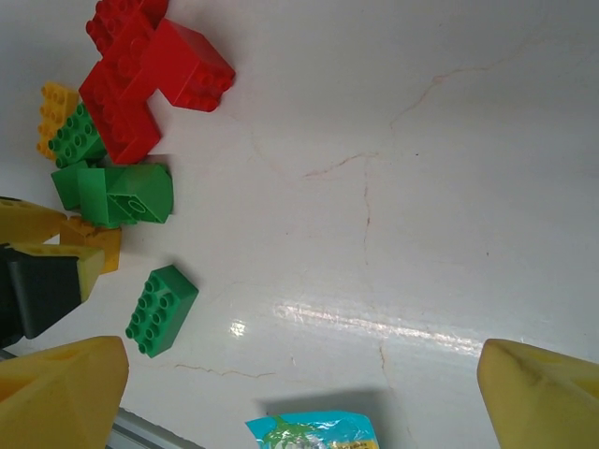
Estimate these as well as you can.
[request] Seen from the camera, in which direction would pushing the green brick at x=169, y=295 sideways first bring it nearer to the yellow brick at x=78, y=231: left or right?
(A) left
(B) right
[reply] A
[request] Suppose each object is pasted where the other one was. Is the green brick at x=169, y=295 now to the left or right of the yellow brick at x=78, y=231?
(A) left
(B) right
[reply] A
